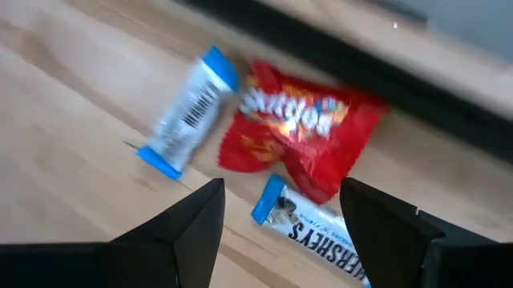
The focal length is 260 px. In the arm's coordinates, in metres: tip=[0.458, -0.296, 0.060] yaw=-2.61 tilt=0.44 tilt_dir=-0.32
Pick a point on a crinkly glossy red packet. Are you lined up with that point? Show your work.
Crinkly glossy red packet: at (303, 124)
Going straight down, the gripper lands at: (301, 174)
Offset right in the image ≈ 0.001 m
Offset up in the image ≈ 0.028 m
Image right, in the arm's axes = (cos(yaw), sin(yaw)) = (cos(-2.61), sin(-2.61)) = (-0.862, -0.507)
Image up, in the arm's axes = (-sin(yaw), cos(yaw)) = (0.507, -0.862)
Move = offset right * image right + offset up * image up = 0.001 * (-0.862, -0.507) + 0.028 * (0.507, -0.862) = (0.013, -0.025) m
Goal = tip + move = (0.458, -0.296) + (0.013, -0.025) = (0.471, -0.321) m
Distance to move = sqrt(0.013^2 + (-0.025)^2) = 0.028 m
Lined up (within 0.02 m)? 0.028 >= 0.02, so no
